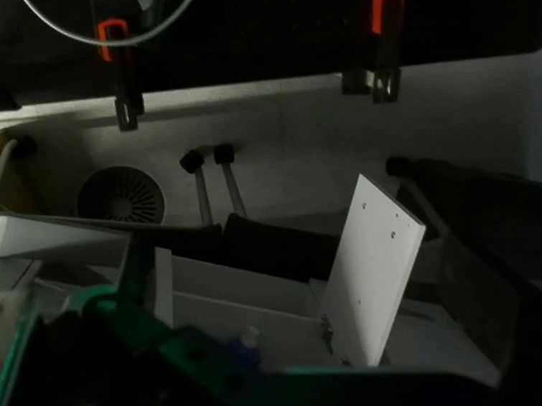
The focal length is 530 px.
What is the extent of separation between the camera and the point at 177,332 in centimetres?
9.6

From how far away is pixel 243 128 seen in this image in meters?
1.366

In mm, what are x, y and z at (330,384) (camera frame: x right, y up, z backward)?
(10, -32, -94)

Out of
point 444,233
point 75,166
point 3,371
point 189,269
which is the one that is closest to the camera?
point 3,371

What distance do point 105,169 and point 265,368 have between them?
2.447 feet

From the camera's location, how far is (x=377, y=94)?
53.3cm

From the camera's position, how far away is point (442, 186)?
49.99 inches

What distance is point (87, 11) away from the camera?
49.0cm

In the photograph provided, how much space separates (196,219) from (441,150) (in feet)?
2.268

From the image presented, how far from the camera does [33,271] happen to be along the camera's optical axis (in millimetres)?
665

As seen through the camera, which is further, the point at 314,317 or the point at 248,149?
the point at 248,149

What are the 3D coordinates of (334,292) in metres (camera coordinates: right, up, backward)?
(0.092, -0.132, -0.794)

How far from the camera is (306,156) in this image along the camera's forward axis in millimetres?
1428

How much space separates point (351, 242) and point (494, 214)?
62.0cm

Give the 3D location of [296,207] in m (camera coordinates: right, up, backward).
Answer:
(0.069, -0.013, -1.487)

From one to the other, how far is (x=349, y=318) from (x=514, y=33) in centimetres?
39.2

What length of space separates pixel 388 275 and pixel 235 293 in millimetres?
281

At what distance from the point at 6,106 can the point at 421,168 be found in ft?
3.706

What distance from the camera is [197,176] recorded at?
1301mm

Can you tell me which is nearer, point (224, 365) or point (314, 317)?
point (224, 365)

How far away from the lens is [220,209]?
1433mm

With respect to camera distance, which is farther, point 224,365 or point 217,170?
point 217,170

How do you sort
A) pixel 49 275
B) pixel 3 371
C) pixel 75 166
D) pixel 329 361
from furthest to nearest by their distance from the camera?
pixel 75 166 > pixel 329 361 > pixel 49 275 > pixel 3 371
